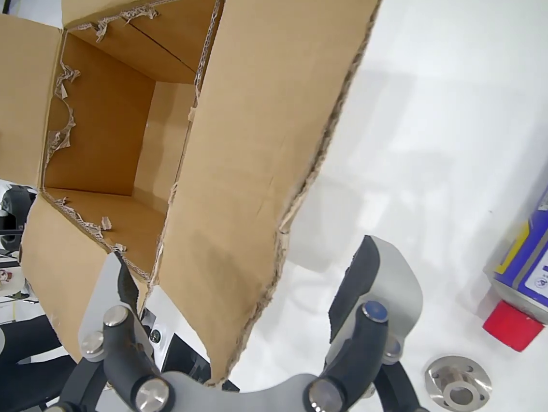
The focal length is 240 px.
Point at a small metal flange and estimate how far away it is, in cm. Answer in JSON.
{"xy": [458, 384], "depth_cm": 19.9}
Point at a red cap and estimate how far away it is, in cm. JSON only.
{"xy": [500, 322], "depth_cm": 17.3}
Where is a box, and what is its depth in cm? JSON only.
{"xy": [165, 120], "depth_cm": 41.8}
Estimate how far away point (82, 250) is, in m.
0.258
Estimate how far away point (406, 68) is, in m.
0.233
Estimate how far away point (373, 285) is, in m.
0.077
